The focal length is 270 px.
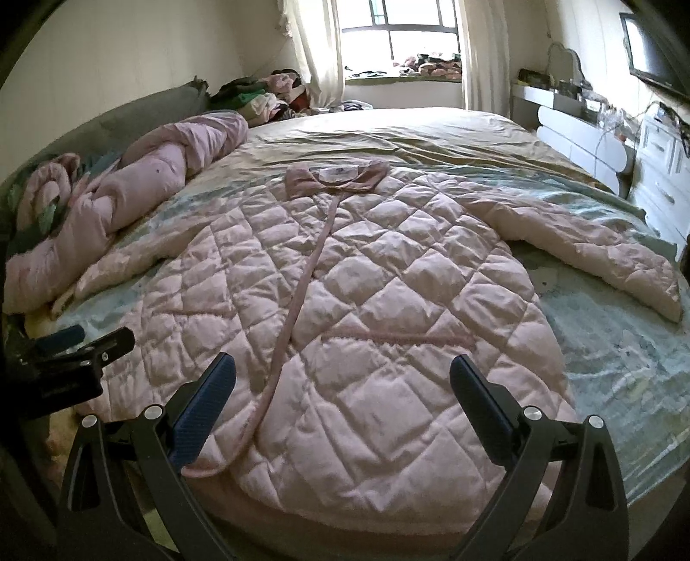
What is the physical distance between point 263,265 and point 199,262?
0.413 feet

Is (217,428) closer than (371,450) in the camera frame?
No

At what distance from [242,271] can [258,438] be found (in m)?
0.221

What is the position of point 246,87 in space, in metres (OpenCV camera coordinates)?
(-0.756, -1.525, 1.540)

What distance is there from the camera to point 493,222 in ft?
1.056

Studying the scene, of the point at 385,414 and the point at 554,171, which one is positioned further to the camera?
the point at 554,171

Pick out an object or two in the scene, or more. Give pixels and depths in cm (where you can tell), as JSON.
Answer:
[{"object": "bed", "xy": [431, 133], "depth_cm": 81.5}, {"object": "window", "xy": [400, 39]}]

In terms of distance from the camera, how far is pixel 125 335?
0.131 m

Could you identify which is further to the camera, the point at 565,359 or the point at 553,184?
the point at 553,184

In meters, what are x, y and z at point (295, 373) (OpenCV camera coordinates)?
(-0.041, 0.076, 0.211)

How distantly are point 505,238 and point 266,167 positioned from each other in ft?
2.450

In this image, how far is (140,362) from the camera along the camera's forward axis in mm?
225

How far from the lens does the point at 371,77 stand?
2.127 m

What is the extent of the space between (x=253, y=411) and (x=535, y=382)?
22.7cm

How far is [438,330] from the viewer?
221 mm

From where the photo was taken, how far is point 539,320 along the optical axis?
0.645ft

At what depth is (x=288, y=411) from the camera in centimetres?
18.3

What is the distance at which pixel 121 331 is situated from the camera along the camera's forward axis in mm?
131
